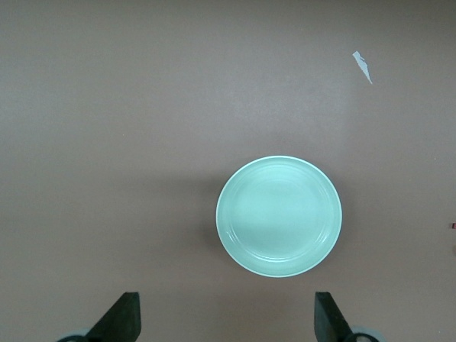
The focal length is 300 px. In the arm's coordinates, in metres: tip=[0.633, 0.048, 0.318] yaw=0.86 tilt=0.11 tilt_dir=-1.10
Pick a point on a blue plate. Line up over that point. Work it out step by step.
Blue plate: pixel (279, 211)
Where the gripper would land: (248, 187)
Offset right in the picture ≈ 0.048 m
Offset up in the picture ≈ -0.040 m
Picture right, in the arm's axes = (cos(yaw), sin(yaw)) = (cos(0.86), sin(0.86)) = (0.652, 0.758)
Picture up, in the arm's axes = (-sin(yaw), cos(yaw)) = (-0.758, 0.652)
Move = offset right * picture right + offset up * picture up = 0.048 * (0.652, 0.758) + (-0.040) * (-0.758, 0.652) = (0.062, 0.010) m
New position = tip + move = (0.633, 0.048) + (0.062, 0.010) = (0.695, 0.058) m
Distance to move = sqrt(0.062^2 + 0.010^2) = 0.063 m
Already lined up (within 0.02 m)? 0.063 >= 0.02, so no
